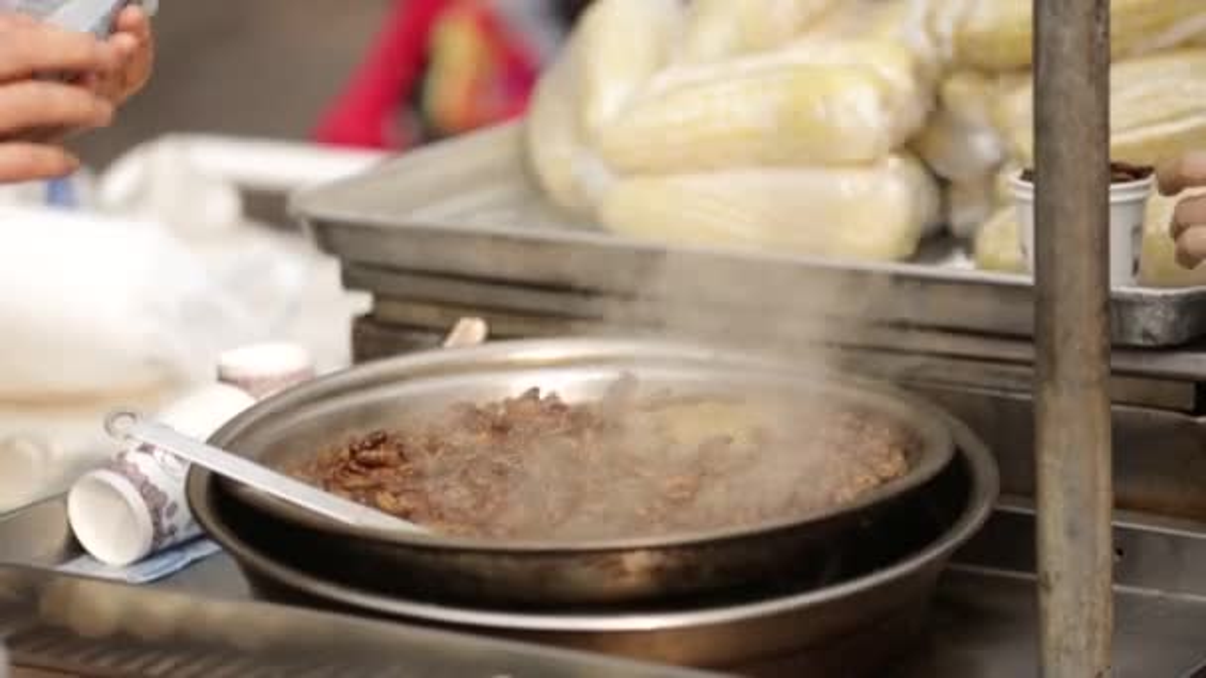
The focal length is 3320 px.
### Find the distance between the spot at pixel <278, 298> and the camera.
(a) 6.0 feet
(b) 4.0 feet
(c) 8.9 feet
c

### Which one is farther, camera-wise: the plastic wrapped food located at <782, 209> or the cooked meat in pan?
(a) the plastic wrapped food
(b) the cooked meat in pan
a

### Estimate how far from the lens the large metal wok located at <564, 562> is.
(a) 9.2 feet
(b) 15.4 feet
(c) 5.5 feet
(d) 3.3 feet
c

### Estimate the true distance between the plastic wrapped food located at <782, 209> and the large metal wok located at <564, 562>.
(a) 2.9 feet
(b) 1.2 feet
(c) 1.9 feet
c

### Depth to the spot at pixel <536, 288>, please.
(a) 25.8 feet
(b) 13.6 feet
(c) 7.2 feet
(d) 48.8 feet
c

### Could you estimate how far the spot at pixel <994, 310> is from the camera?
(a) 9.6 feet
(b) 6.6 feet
b

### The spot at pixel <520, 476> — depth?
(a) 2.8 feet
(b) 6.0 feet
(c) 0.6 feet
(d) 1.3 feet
b

